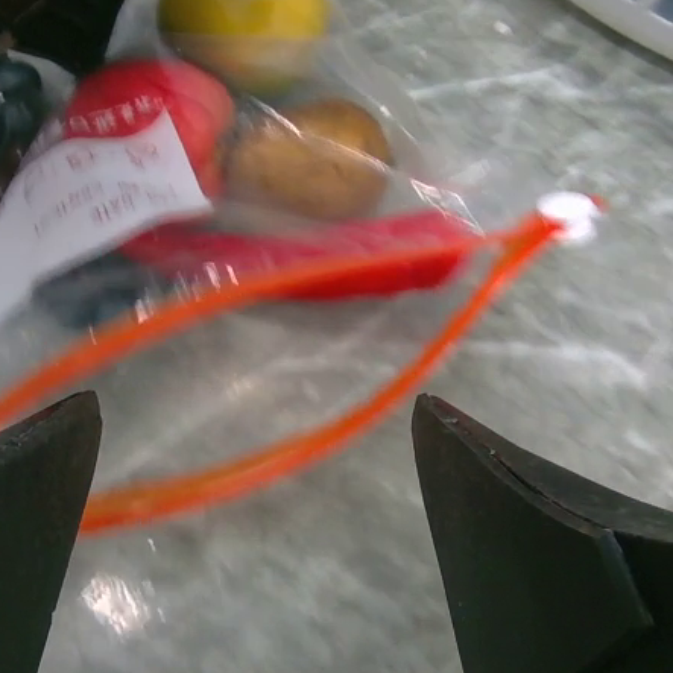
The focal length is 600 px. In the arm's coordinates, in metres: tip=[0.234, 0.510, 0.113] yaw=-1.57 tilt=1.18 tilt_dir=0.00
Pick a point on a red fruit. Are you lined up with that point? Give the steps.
Red fruit: at (149, 104)
Going straight down, the gripper lands at: (260, 452)
Error right in the image ≈ -0.040 m
Error up in the image ≈ 0.118 m
Image right, in the arm's axes = (cos(yaw), sin(yaw)) = (cos(-1.57), sin(-1.57)) = (0.001, -1.000)
Image up, in the arm's axes = (-sin(yaw), cos(yaw)) = (1.000, 0.001)
Move = error right * image right + error up * image up = -0.040 * (0.001, -1.000) + 0.118 * (1.000, 0.001) = (0.118, 0.040) m
New position = tip + move = (0.234, 0.510) + (0.118, 0.040) = (0.352, 0.550) m
Length of the move = sqrt(0.118^2 + 0.040^2) = 0.125 m
Lined up (within 0.02 m)? 0.125 >= 0.02, so no
